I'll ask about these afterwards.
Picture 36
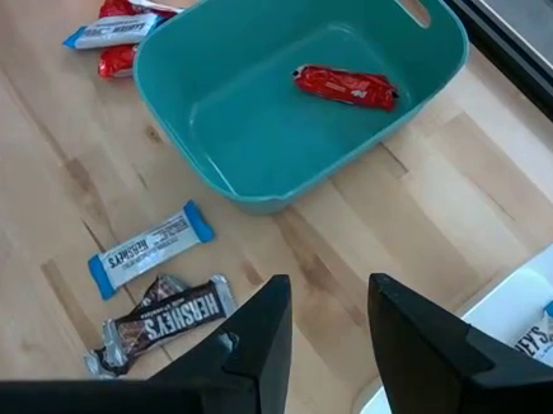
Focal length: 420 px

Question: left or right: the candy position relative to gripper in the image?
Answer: right

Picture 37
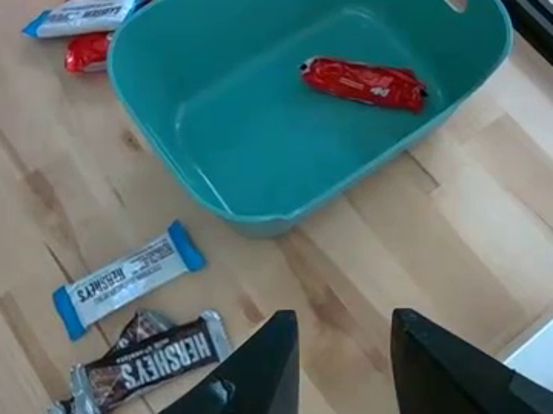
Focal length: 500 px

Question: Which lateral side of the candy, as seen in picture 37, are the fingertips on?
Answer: left

